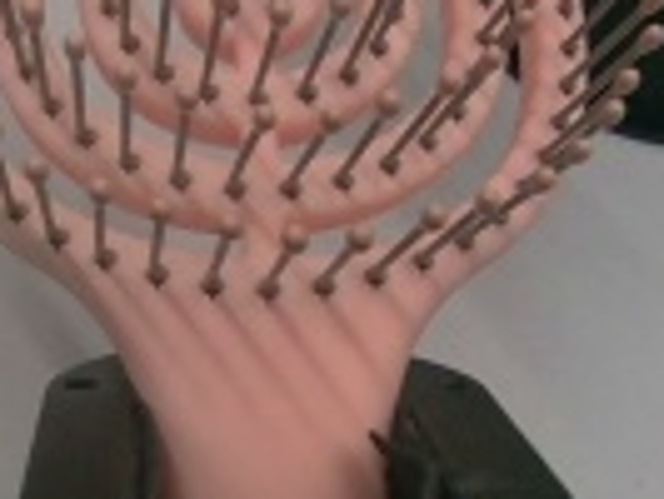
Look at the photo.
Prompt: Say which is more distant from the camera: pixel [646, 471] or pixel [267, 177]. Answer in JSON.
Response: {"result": "pixel [646, 471]"}

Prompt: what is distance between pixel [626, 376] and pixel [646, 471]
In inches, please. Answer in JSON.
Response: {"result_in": 0.7}

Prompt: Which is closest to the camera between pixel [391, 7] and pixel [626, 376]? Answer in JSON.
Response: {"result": "pixel [391, 7]"}

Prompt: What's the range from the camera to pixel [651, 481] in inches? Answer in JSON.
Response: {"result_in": 7.1}

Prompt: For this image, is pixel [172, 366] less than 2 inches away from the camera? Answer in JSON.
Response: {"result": false}

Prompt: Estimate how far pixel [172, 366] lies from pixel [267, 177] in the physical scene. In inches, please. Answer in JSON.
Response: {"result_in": 0.7}

